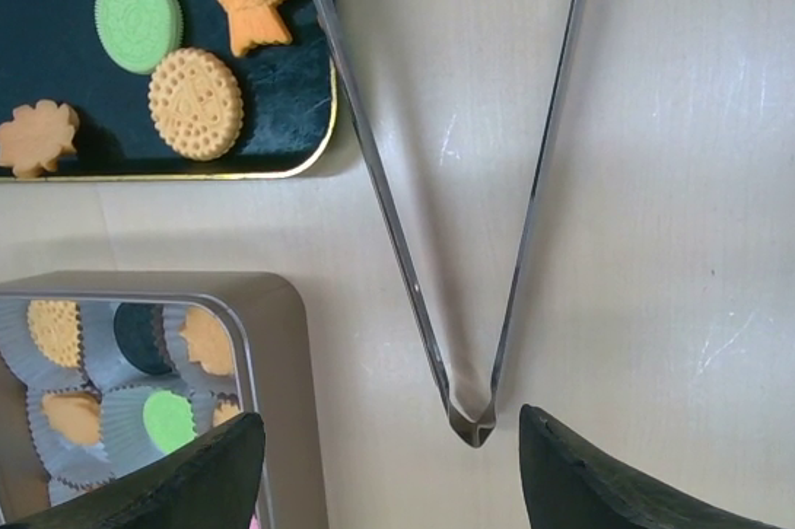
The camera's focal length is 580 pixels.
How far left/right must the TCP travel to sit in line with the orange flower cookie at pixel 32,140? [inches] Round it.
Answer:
Looks like 7in to the left.
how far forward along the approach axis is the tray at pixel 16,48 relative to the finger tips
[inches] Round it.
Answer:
Roughly 9in ahead of the tips.
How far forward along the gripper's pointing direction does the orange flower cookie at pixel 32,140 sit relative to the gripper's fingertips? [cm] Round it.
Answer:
It's 18cm.
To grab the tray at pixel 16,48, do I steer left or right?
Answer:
Hmm, left.
